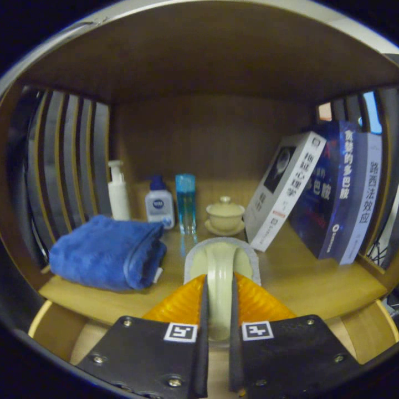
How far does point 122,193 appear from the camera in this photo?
14.69 inches

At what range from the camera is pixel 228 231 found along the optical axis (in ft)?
1.16

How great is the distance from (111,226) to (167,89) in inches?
13.45

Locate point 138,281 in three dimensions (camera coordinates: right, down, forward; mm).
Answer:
(-77, 113, 192)

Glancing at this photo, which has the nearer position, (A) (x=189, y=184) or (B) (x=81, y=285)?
(B) (x=81, y=285)

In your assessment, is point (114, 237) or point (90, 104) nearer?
point (114, 237)

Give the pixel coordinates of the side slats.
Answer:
(68,160)

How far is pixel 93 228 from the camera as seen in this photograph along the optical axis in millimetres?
272

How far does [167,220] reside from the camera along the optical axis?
39.6 cm

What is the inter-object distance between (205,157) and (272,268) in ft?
1.01

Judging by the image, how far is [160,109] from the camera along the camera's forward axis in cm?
38.7

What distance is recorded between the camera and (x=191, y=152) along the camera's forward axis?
0.42 meters

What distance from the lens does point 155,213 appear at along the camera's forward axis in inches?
15.30

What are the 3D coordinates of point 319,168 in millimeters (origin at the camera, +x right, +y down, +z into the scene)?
(207, -66, 261)

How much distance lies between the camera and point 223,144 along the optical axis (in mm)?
407

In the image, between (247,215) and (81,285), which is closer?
(81,285)

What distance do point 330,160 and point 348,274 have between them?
0.21 metres

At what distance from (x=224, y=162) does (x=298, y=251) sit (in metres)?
0.28
